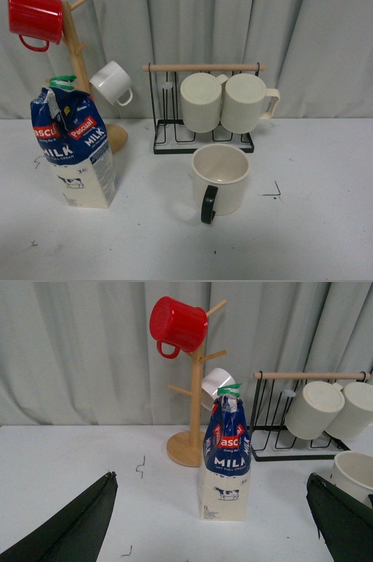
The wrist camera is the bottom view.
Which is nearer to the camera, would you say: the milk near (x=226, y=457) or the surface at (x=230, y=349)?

The milk near (x=226, y=457).

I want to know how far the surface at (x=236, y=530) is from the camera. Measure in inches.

Depth: 14.3 inches.

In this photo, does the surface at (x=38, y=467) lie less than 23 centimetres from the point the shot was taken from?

Nope.

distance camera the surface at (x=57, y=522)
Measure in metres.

Depth: 0.069 metres.

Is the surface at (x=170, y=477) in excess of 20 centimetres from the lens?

Yep.

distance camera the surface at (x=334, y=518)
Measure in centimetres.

8.3 centimetres.

